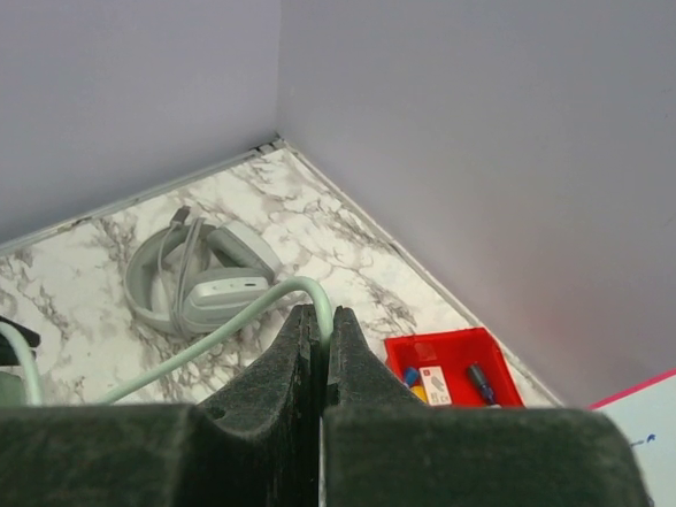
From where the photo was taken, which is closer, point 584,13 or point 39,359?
point 584,13

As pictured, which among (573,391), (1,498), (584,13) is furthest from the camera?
(573,391)

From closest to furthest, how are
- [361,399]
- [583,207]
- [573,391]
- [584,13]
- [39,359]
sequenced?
[361,399] → [584,13] → [583,207] → [39,359] → [573,391]

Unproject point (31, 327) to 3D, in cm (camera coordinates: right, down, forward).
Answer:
(-40.5, 9.7, 66.2)

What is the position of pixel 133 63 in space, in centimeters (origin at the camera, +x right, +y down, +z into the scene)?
(-29.7, -27.7, 72.9)

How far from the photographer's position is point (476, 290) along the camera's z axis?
74.7 centimetres

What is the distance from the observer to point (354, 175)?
86.8 cm

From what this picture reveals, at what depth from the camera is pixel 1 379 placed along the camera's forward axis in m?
0.27

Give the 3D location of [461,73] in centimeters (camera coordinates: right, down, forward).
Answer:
(15.1, -21.9, 60.1)

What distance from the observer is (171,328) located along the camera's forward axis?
64.8 centimetres

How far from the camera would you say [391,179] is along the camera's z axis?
0.80 m

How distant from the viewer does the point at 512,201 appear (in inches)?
24.63

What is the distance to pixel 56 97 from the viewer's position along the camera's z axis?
0.69 m

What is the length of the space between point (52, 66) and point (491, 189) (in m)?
0.60

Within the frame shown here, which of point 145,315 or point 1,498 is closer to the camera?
point 1,498

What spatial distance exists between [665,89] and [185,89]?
66.8cm

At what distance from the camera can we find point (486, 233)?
2.238ft

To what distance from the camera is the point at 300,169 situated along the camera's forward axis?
3.067 ft

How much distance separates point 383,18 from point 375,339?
44.1 centimetres

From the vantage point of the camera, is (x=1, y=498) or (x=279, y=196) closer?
(x=1, y=498)

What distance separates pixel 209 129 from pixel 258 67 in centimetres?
13.9

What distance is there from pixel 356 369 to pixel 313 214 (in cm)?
77.8

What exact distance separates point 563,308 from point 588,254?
0.09 meters
